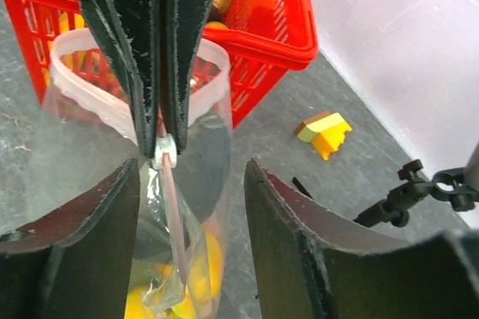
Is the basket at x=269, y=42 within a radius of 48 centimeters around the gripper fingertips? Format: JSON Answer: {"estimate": true}
